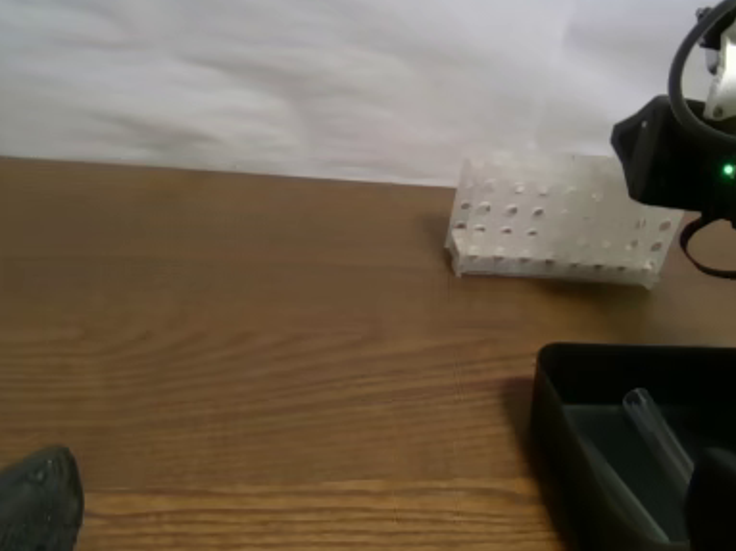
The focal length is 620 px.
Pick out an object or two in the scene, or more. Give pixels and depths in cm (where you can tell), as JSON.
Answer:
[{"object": "white test tube rack", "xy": [556, 227], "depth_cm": 48.9}, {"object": "black tray", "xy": [565, 413]}, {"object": "clear tube", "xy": [658, 438]}]

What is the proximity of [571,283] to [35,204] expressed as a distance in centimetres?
45.6

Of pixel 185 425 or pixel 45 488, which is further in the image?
pixel 185 425

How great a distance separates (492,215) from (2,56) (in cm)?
45.2

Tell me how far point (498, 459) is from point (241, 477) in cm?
13.9

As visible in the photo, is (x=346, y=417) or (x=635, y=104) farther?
(x=635, y=104)

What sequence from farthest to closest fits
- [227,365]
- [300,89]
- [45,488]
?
[300,89]
[227,365]
[45,488]

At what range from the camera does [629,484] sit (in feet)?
1.098

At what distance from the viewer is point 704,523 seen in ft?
0.291

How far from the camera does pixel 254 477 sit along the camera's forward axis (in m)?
0.317

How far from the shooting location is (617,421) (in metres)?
0.377

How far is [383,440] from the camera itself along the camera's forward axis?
348 millimetres

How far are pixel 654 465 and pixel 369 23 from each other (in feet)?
1.420

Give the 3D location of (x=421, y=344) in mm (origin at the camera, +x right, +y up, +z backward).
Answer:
(37, -47, -427)

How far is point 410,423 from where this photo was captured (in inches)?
14.25

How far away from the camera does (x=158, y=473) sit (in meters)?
0.311

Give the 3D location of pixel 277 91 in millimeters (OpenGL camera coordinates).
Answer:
(-86, 176, -591)

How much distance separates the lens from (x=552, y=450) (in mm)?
336
